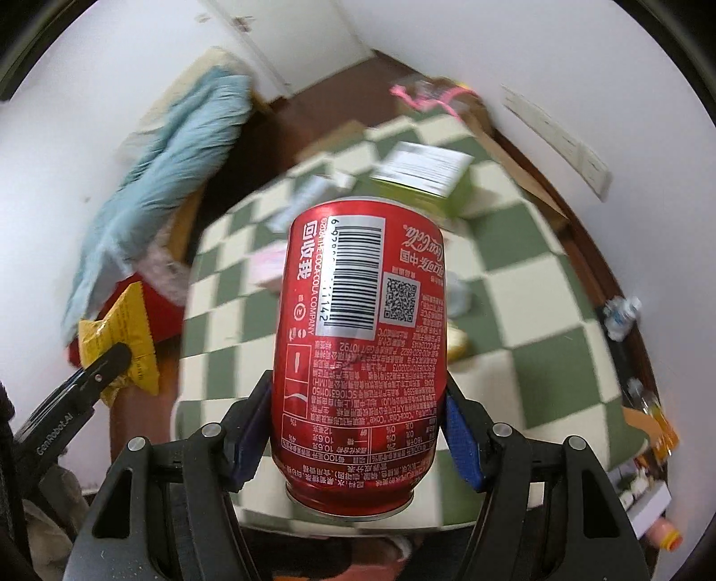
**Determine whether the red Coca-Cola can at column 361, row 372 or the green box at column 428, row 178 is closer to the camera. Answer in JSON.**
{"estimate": "red Coca-Cola can"}

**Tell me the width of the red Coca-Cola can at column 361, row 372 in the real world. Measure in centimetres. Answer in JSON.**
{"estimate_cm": 5.9}

